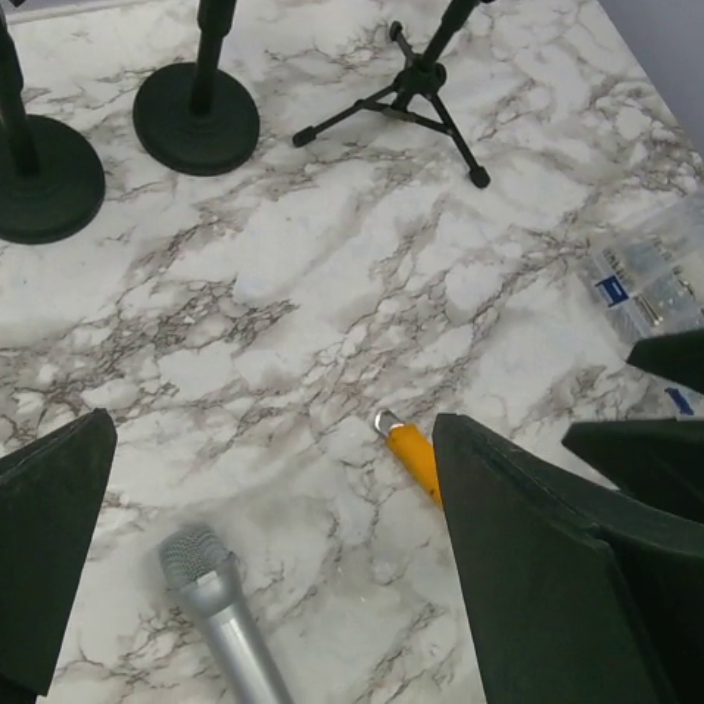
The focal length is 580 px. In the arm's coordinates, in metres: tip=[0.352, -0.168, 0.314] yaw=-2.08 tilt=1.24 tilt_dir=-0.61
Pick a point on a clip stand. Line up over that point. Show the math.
Clip stand: pixel (195, 114)
Going straight down, the gripper lands at: (187, 518)
Error right in the image ≈ -0.017 m
Error up in the image ≈ 0.332 m
Image right, in the arm's axes = (cos(yaw), sin(yaw)) = (cos(-2.08), sin(-2.08)) = (-0.487, -0.873)
Image up, in the arm's axes = (-sin(yaw), cos(yaw)) = (0.873, -0.487)
Move = error right × image right + error up × image up = -0.017 × (-0.487, -0.873) + 0.332 × (0.873, -0.487) = (0.298, -0.147) m
New position = tip + move = (0.352, -0.168) + (0.298, -0.147) = (0.650, -0.315) m
Length of the move = √(0.298² + (-0.147)²) = 0.332 m
Already lined up (within 0.02 m)? 0.332 ≥ 0.02, so no
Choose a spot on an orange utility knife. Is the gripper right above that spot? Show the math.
Orange utility knife: pixel (407, 442)
Going straight down, the gripper lands at: (187, 518)
Error right in the image ≈ 0.168 m
Error up in the image ≈ 0.060 m
Image right, in the arm's axes = (cos(yaw), sin(yaw)) = (cos(-2.08), sin(-2.08)) = (-0.487, -0.873)
Image up, in the arm's axes = (-sin(yaw), cos(yaw)) = (0.873, -0.487)
Move = error right × image right + error up × image up = 0.168 × (-0.487, -0.873) + 0.060 × (0.873, -0.487) = (-0.029, -0.176) m
New position = tip + move = (0.352, -0.168) + (-0.029, -0.176) = (0.323, -0.344) m
Length of the move = √((-0.029)² + (-0.176)²) = 0.178 m
Lined up (within 0.02 m)? 0.178 ≥ 0.02, so no
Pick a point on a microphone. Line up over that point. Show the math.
Microphone: pixel (198, 564)
Going straight down, the gripper lands at: (187, 518)
Error right in the image ≈ 0.005 m
Error up in the image ≈ -0.032 m
Image right, in the arm's axes = (cos(yaw), sin(yaw)) = (cos(-2.08), sin(-2.08)) = (-0.487, -0.873)
Image up, in the arm's axes = (-sin(yaw), cos(yaw)) = (0.873, -0.487)
Move = error right × image right + error up × image up = 0.005 × (-0.487, -0.873) + (-0.032) × (0.873, -0.487) = (-0.030, 0.011) m
New position = tip + move = (0.352, -0.168) + (-0.030, 0.011) = (0.322, -0.157) m
Length of the move = √((-0.030)² + 0.011²) = 0.032 m
Already lined up (within 0.02 m)? 0.032 ≥ 0.02, so no
